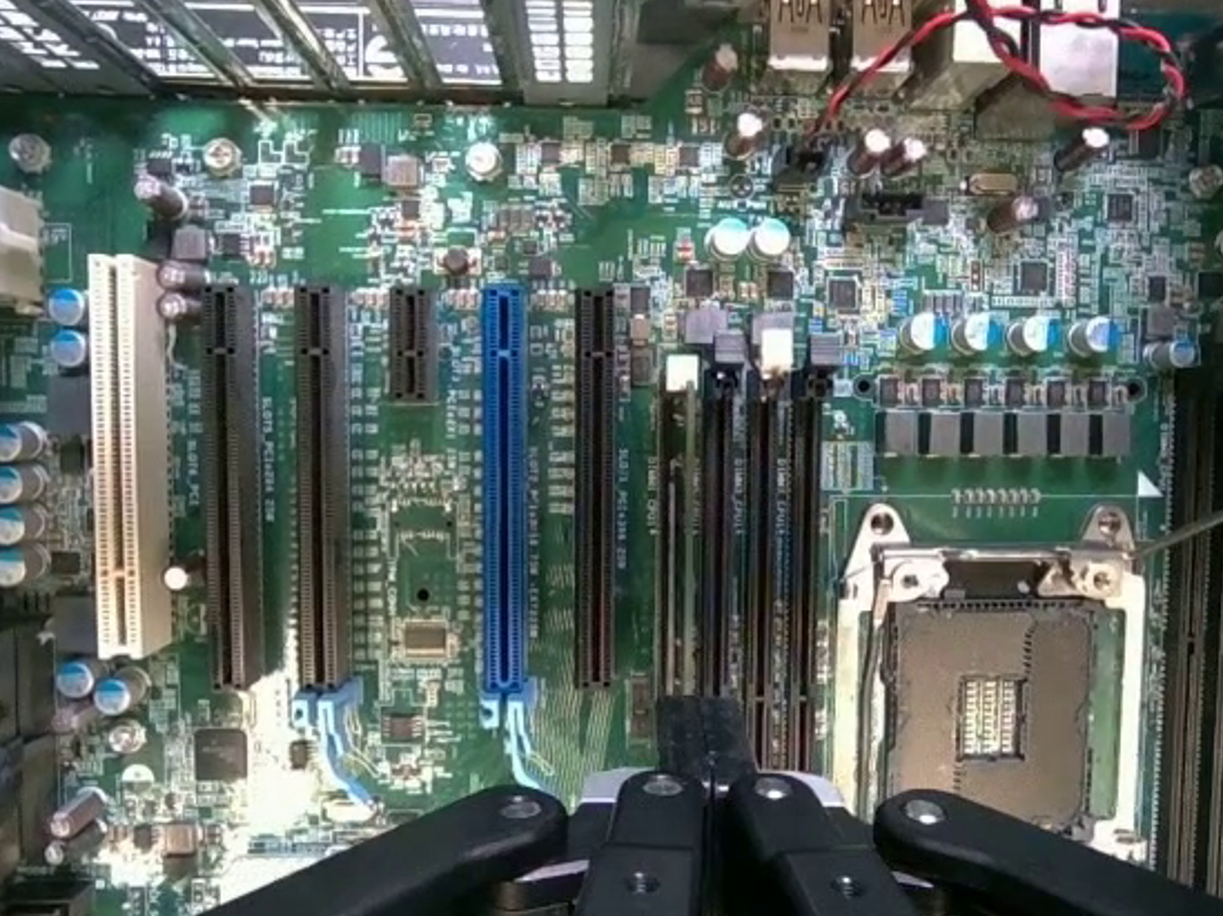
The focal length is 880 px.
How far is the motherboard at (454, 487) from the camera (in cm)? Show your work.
Real size ~ 27.2 cm
Opposite edges: (6, 525), (1174, 427)
Size in the image = sqrt((1174 - 6)**2 + (525 - 427)**2) = 1172 px
Distance = focal length * real size / size in the image = 880 * 27.2 / 1172 = 20.4 cm
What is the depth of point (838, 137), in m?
0.203
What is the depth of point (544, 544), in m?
0.206
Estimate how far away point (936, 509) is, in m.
0.210
